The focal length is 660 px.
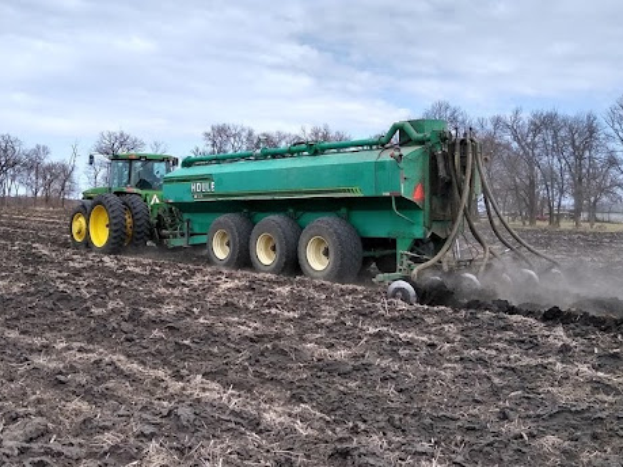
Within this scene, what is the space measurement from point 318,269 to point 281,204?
5.02 ft

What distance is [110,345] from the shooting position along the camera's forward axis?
17.9ft

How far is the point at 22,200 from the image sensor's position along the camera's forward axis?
64.6m

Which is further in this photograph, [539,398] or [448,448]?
[539,398]

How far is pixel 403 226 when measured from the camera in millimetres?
8721

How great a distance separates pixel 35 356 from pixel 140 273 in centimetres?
466

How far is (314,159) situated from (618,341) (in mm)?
5436

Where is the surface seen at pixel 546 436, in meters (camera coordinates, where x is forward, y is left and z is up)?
(3.47, -1.25, -1.08)

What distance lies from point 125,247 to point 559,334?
9.51 m

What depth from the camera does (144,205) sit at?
13126 mm

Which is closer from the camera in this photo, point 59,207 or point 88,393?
point 88,393

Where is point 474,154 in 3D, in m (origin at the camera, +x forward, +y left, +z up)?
(8.60, -2.13, 1.04)

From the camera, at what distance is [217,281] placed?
29.3 ft

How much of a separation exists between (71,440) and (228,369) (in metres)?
1.48

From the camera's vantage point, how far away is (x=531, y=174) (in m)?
57.8

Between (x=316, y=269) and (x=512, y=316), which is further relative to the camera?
(x=316, y=269)

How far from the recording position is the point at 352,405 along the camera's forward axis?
4.01 metres

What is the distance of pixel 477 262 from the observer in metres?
8.68

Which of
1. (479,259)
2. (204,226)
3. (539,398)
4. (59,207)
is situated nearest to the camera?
(539,398)

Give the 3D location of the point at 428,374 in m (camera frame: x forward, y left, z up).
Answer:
(4.59, -0.81, -0.98)

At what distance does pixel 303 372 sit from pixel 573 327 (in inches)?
104

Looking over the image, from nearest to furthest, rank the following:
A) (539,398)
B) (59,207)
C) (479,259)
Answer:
(539,398) < (479,259) < (59,207)

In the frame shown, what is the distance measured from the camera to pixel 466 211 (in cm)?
855
